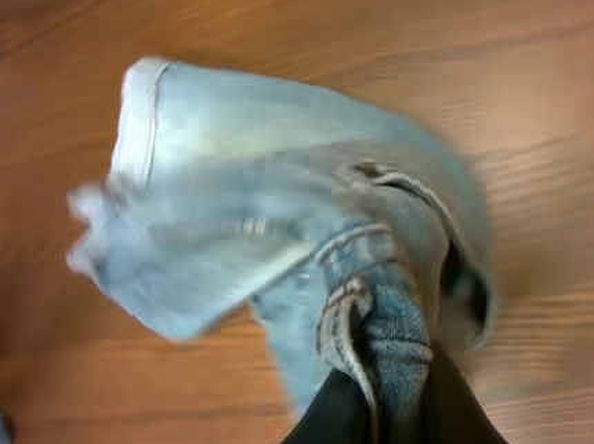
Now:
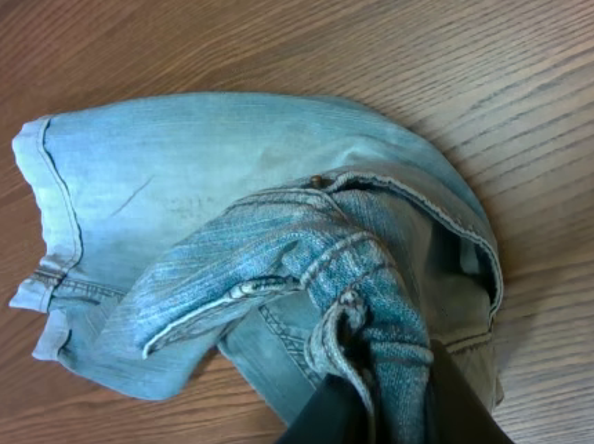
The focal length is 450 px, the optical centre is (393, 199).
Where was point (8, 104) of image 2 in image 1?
[152, 47]
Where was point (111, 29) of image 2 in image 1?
[278, 2]
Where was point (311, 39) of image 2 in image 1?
[474, 50]
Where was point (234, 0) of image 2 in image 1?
[407, 2]
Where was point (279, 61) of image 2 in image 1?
[439, 62]
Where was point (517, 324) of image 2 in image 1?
out of view
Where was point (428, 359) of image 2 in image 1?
on the gripper
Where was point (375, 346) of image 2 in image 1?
on the gripper
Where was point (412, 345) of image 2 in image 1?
on the gripper
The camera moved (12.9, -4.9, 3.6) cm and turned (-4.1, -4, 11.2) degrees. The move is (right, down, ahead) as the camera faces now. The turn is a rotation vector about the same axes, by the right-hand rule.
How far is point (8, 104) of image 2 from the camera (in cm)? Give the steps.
In image 1: (152, 47)
Lens distortion: small
Corrected for the turn = (152, 47) rotated by (4.1, 4, -11.2) degrees = (159, 63)
Disparity in x = 159 - 8 = 151 px
Pixels from centre = 159 - 393 = -234 px
Depth = (focal length * move right - pixels from centre * move ahead) / disparity = (450 * 12.9 - (-234) * 3.6) / 151 = (5805 - (-842.4)) / 151 = 6647.4 / 151 = 44.0 cm
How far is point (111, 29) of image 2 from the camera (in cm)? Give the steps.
In image 1: (278, 2)
Lens distortion: small
Corrected for the turn = (278, 2) rotated by (4.1, 4, -11.2) degrees = (268, -10)
Disparity in x = 268 - 111 = 157 px
Pixels from centre = 268 - 393 = -125 px
Depth = (focal length * move right - pixels from centre * move ahead) / disparity = (450 * 12.9 - (-125) * 3.6) / 157 = (5805 - (-450)) / 157 = 6255 / 157 = 39.8 cm
